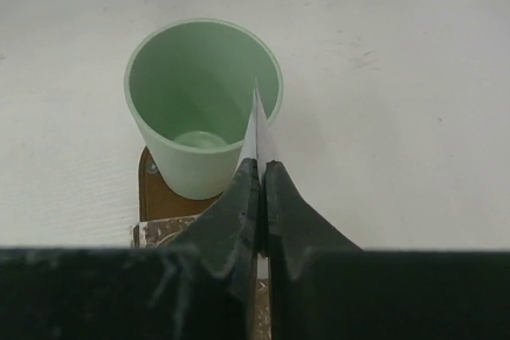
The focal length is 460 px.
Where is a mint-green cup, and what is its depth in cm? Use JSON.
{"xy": [190, 78], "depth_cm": 31.2}
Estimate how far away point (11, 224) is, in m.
0.345
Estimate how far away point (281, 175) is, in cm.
12.7
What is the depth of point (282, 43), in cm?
46.8
